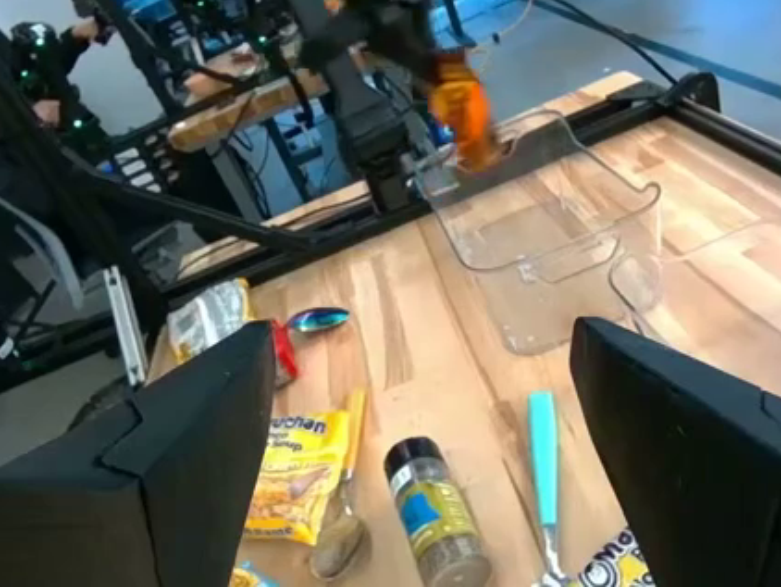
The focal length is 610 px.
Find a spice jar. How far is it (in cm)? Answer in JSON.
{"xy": [430, 502], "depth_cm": 39.3}
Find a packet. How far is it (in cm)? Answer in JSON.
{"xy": [306, 437], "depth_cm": 50.1}
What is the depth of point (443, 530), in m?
0.374
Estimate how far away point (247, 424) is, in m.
0.092
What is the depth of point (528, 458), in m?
0.444
